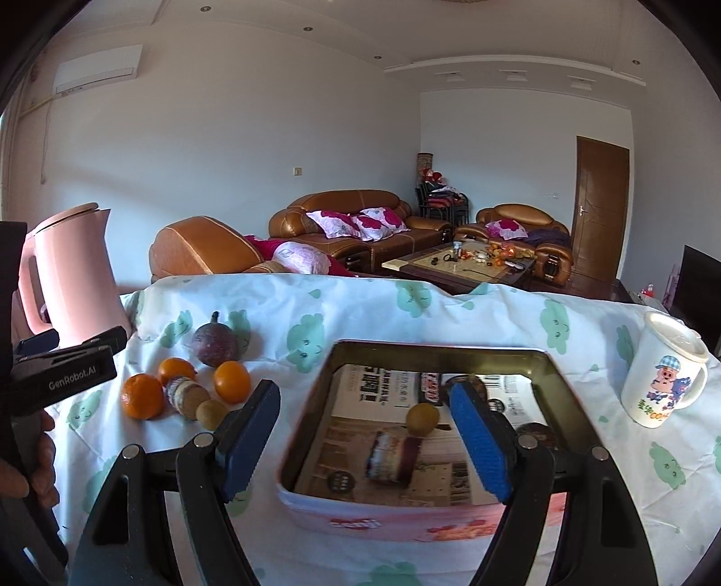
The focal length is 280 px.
Judging by eye, point (523,277) is 65.7 in from the camera.
Between point (550,257) and point (417,380), the one closer to the camera is point (417,380).
Along the camera's viewing axis, the small yellow fruit at (423,418) is 7.4 in out.
From the viewpoint of this photo, the tin tray at (559,383) is 7.3 in away.
For point (371,492) versus point (541,112), the deeper object is point (541,112).
Point (478,233) sits 125.4 in from the camera.
